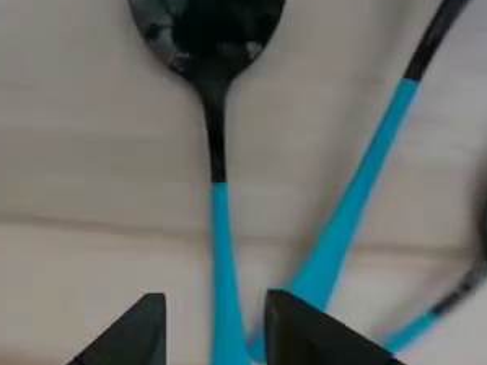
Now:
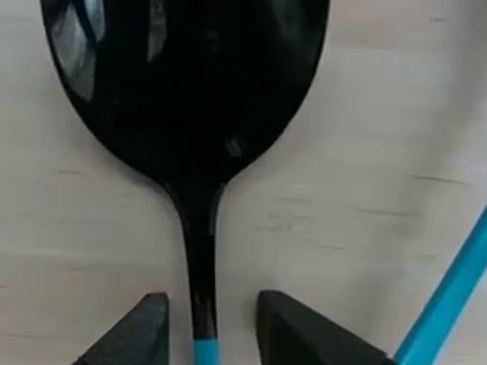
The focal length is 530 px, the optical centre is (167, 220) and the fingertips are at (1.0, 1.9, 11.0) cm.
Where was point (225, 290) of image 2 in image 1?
[232, 154]
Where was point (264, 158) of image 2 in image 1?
[255, 64]
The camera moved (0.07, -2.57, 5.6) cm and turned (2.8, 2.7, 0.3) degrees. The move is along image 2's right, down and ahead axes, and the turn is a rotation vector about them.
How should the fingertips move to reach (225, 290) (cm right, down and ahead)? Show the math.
Same point in image 1: (232, 154)
Lens distortion: small
With the camera's turn undone = (232, 154) rotated by (-2.8, -2.7, -0.3) degrees = (206, 180)
Shift in y = 180 - 290 = -110 px
Pixels from centre = 180 - 220 = -40 px
Depth = (focal length * move down - pixels from centre * move ahead) / shift = (530 * (-2.57) - (-40) * 5.6) / (-110) = (-1362.1 - (-224)) / (-110) = -1138.1 / (-110) = 10.3 cm
Right of the camera = (x - centre x) * depth / focal length = (225 - 167) * 10.3 / 530 = 1.1 cm
Down from the camera = (y - centre y) * depth / focal length = (290 - 220) * 10.3 / 530 = 1.4 cm
From the fingertips = (right, down, depth) - fingertips = (1.1, 1.4, 10.3) - (1.0, 1.9, 11.0) = (0.1, -0.5, -0.7) cm
Between the fingers? yes
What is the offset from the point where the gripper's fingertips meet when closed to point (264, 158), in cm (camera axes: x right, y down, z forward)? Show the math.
Same point in image 1: (255, 64)
Lens distortion: small
With the camera's turn undone = (255, 64) rotated by (-2.8, -2.7, -0.3) degrees = (228, 92)
Shift in y = 92 - 158 = -66 px
Pixels from centre = 92 - 220 = -128 px
Depth = (focal length * move down - pixels from centre * move ahead) / shift = (530 * (-2.57) - (-128) * 5.6) / (-66) = (-1362.1 - (-716.8)) / (-66) = -645.3 / (-66) = 9.8 cm
Right of the camera = (x - centre x) * depth / focal length = (264 - 167) * 9.8 / 530 = 1.8 cm
Down from the camera = (y - centre y) * depth / focal length = (158 - 220) * 9.8 / 530 = -1.1 cm
From the fingertips = (right, down, depth) - fingertips = (1.8, -1.1, 9.8) - (1.0, 1.9, 11.0) = (0.8, -3.0, -1.2) cm
Between the fingers? no
